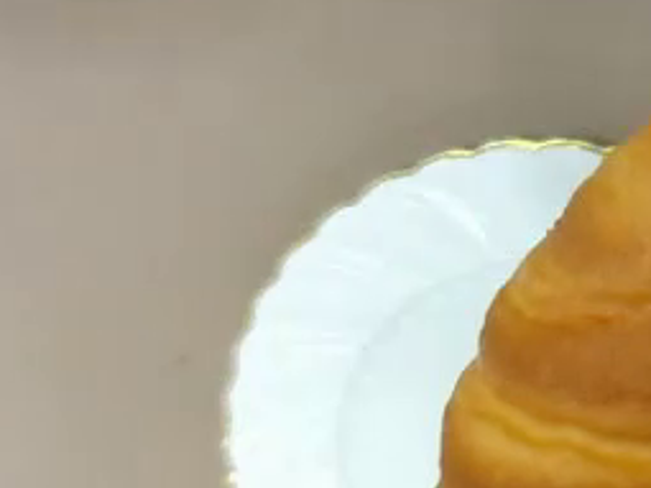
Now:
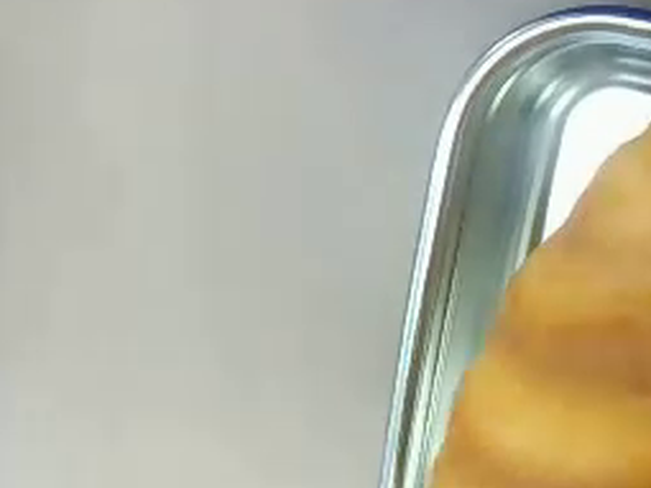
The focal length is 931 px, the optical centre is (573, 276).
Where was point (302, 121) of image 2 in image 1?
out of view
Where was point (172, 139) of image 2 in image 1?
out of view
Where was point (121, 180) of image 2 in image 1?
out of view
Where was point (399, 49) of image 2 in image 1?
out of view
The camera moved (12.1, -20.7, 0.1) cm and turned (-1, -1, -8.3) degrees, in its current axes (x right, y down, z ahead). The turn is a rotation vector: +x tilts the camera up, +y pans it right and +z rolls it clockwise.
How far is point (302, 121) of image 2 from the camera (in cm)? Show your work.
Match in image 1: out of view, so can't triangulate
Depth ≈ 23.1 cm
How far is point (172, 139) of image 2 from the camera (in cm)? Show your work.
Match in image 1: out of view, so can't triangulate
Depth ≈ 24.1 cm
